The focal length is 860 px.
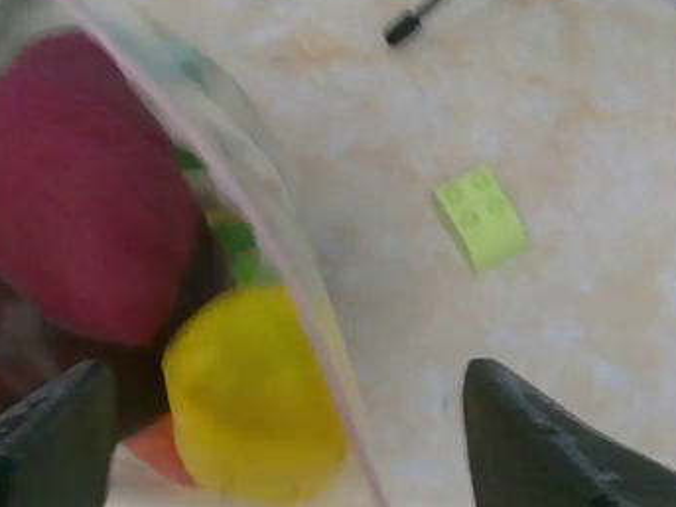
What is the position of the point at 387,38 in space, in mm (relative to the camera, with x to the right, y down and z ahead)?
(28, -126, 503)

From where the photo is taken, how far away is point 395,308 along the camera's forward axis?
0.456 metres

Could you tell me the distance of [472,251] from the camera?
44.7 centimetres

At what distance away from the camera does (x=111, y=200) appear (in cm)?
18.8

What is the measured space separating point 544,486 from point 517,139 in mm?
403

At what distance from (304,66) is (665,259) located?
23.1cm

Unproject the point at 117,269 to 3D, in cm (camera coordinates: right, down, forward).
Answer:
(-4.8, 0.3, 18.5)

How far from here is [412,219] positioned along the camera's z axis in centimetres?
47.2

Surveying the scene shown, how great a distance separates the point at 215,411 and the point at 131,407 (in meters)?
0.028

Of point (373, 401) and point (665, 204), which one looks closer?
point (373, 401)

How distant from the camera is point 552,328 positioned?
17.72 inches

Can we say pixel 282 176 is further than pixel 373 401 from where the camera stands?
Yes

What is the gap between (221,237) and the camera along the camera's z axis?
20.9 cm

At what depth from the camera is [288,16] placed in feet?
1.702

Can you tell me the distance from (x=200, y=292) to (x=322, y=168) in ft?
0.946

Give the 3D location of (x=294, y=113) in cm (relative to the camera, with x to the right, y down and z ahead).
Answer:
(-2.6, -8.1, 49.6)

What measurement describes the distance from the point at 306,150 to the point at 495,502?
0.374 m

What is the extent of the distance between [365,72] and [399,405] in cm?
19.7

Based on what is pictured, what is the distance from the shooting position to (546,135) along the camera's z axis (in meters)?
0.488

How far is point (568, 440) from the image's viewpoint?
10.8 cm
